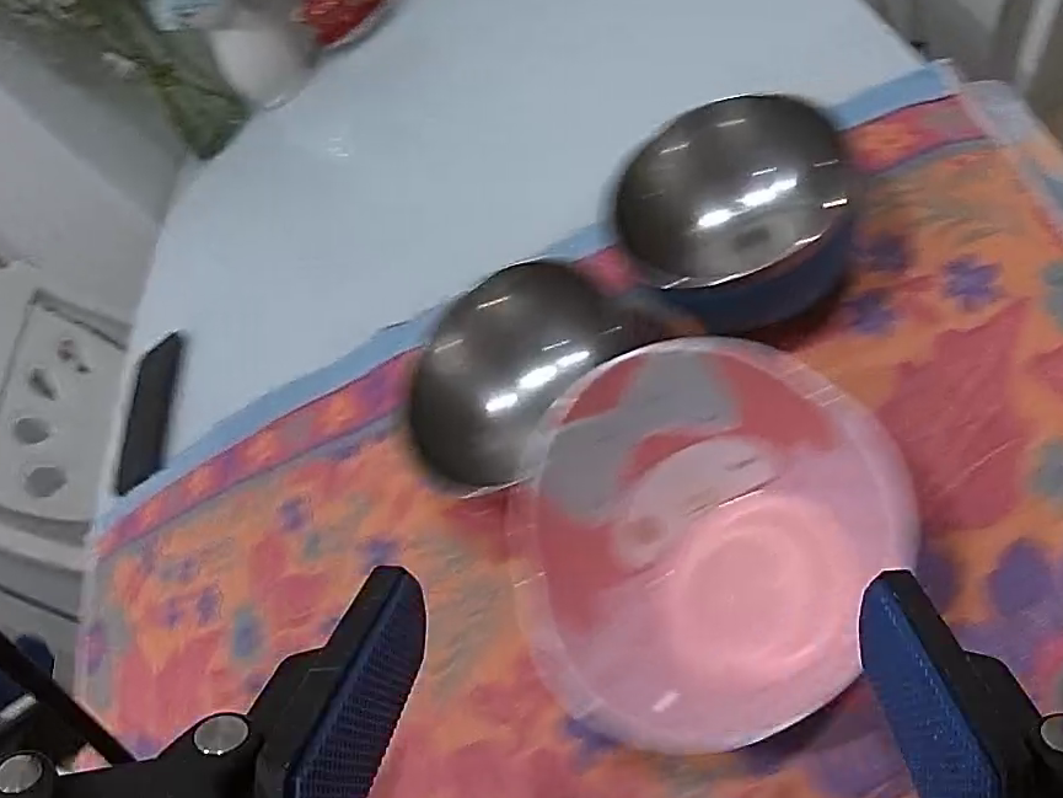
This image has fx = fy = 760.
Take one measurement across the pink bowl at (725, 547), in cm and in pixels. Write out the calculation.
Real size ≈ 14.4 cm
Edge pixels: (607, 732), (794, 361)
Size in the image = √((794 − 607)² + (732 − 361)²) = 415 px
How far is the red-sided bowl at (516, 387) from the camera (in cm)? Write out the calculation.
Real size ≈ 11.5 cm
Edge pixels: (417, 455), (596, 281)
Size in the image = √((596 − 417)² + (455 − 281)²) = 250 px
Depth = focal length × real size / size in the image = 760 × 11.5 / 250 = 35.0 cm
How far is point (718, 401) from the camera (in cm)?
28.8
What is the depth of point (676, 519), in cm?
31.6
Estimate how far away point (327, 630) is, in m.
0.38
